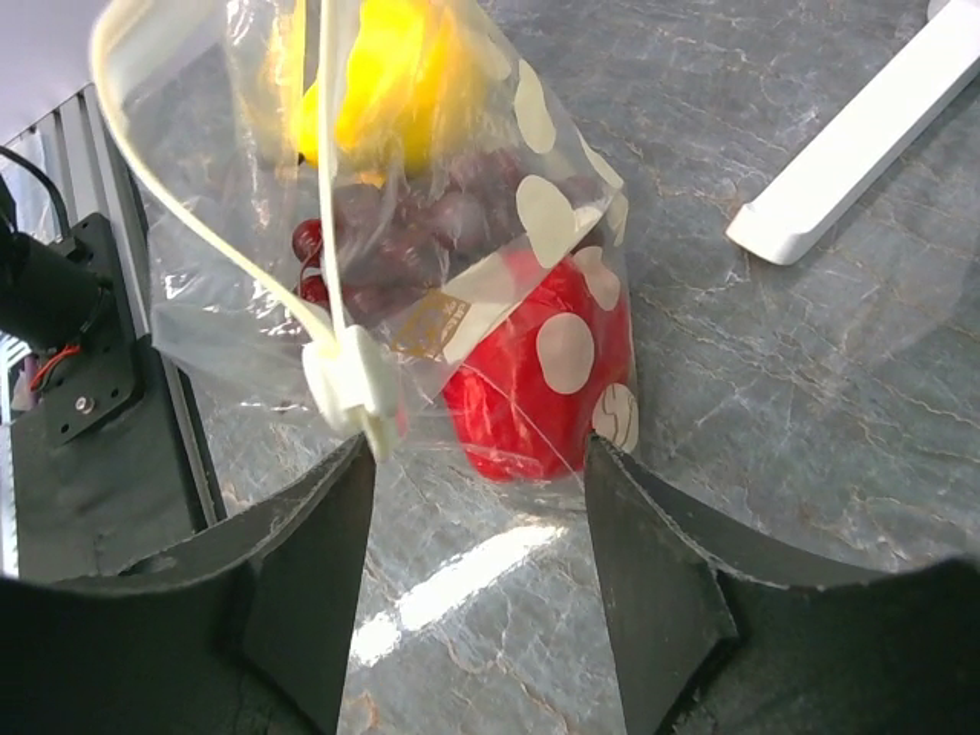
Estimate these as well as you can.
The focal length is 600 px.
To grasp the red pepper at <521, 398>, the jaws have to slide right.
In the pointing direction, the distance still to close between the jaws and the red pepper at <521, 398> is 5.0 centimeters.
